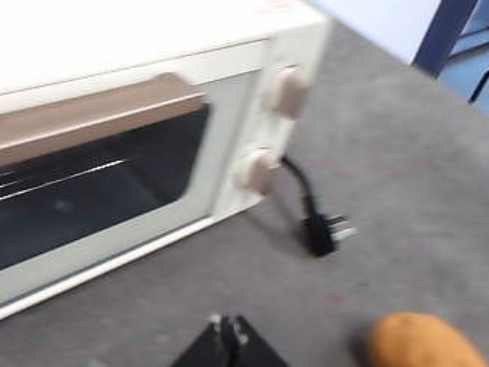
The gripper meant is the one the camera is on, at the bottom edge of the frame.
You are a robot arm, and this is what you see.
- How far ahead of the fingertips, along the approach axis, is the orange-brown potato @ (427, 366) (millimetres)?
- Around 288 millimetres
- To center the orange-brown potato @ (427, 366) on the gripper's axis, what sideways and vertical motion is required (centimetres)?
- Right: 13.6 centimetres and down: 19.5 centimetres
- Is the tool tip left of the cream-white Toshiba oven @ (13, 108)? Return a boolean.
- False
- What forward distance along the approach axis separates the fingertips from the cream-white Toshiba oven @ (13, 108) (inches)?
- Around 8.2 inches
